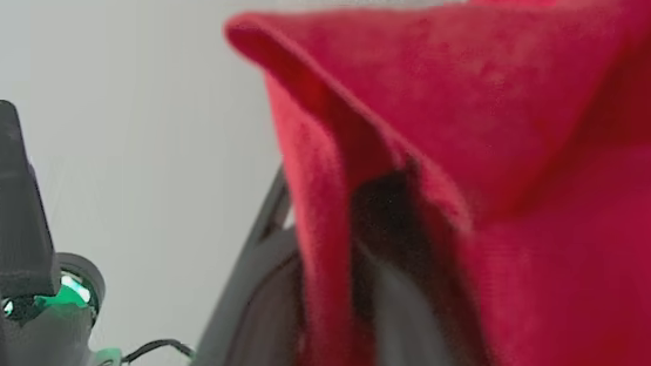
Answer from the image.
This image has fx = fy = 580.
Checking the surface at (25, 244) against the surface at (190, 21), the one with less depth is the surface at (25, 244).
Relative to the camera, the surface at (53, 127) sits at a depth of 71.6 centimeters.
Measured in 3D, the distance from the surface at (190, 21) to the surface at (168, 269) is 34.1 centimeters.
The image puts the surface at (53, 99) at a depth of 71.1 centimeters.
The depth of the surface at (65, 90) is 71.6 centimeters.
